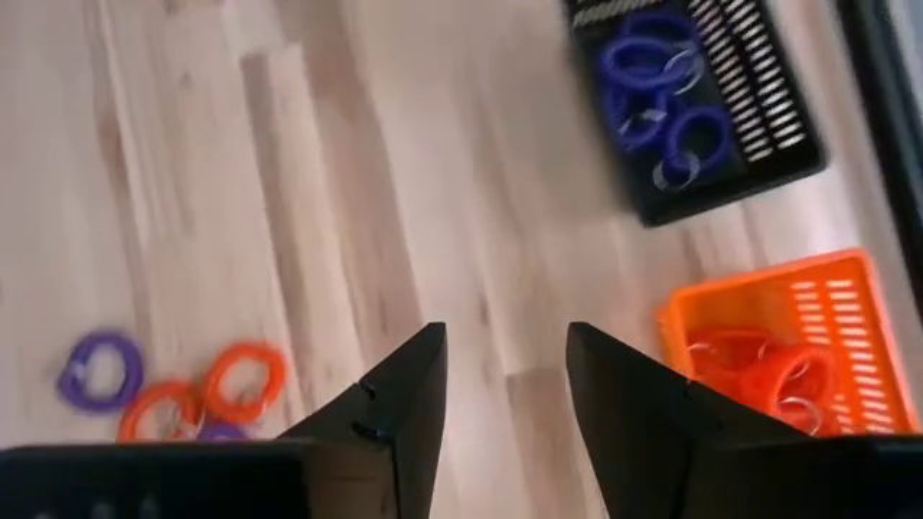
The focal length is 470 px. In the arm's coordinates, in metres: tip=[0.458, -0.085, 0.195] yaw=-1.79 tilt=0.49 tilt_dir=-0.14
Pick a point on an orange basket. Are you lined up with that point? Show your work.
Orange basket: at (786, 346)
Going straight down, the gripper lands at: (495, 328)
Gap right in the picture ≈ 0.178 m
Gap up in the picture ≈ -0.011 m
Picture right, in the arm's axes = (cos(yaw), sin(yaw)) = (cos(-1.79), sin(-1.79)) = (-0.217, -0.976)
Picture up, in the arm's axes = (-sin(yaw), cos(yaw)) = (0.976, -0.217)
Move = gap right * picture right + gap up * picture up = 0.178 * (-0.217, -0.976) + (-0.011) * (0.976, -0.217) = (-0.049, -0.171) m
Target = tip + move = (0.458, -0.085) + (-0.049, -0.171) = (0.409, -0.256) m
Distance to move = sqrt((-0.049)^2 + (-0.171)^2) = 0.178 m
Lined up (within 0.02 m)? 0.178 >= 0.02, so no
